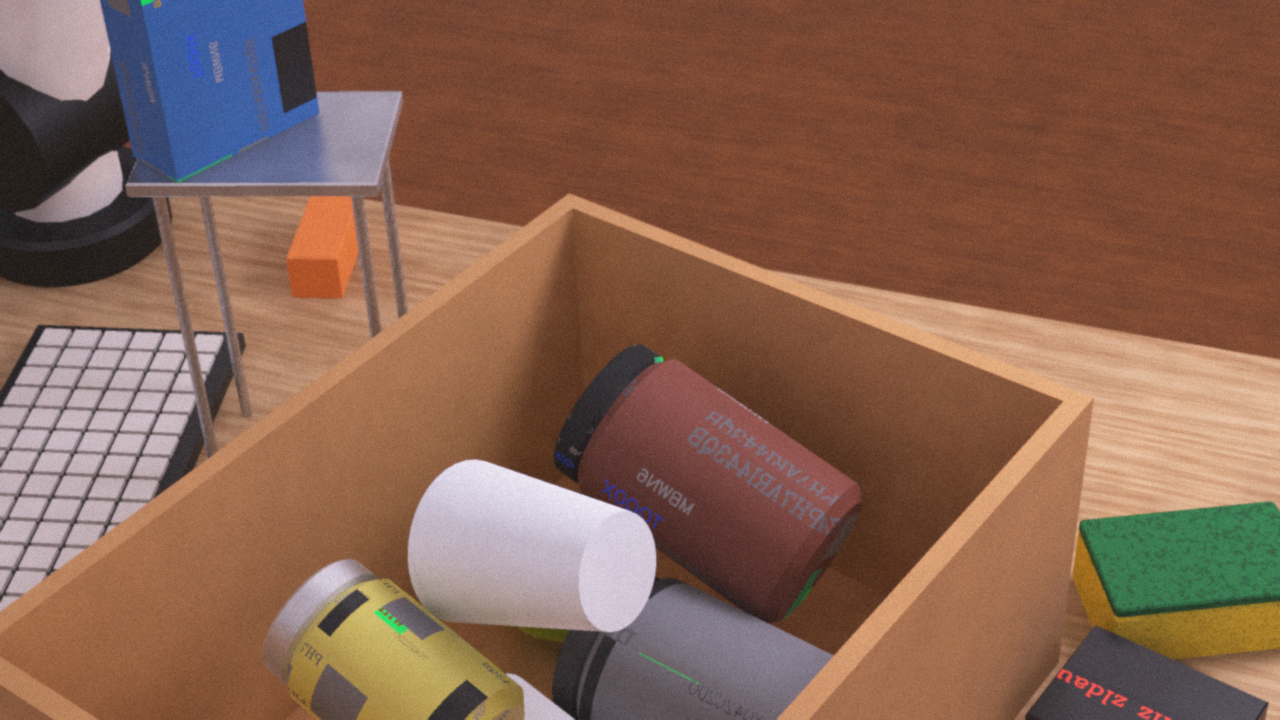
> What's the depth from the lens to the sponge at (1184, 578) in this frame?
about 100.4 cm
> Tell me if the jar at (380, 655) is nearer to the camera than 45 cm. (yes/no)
no
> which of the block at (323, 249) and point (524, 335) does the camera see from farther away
the block at (323, 249)
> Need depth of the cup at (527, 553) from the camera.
about 83.1 cm
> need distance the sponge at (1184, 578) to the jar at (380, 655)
about 41.1 cm
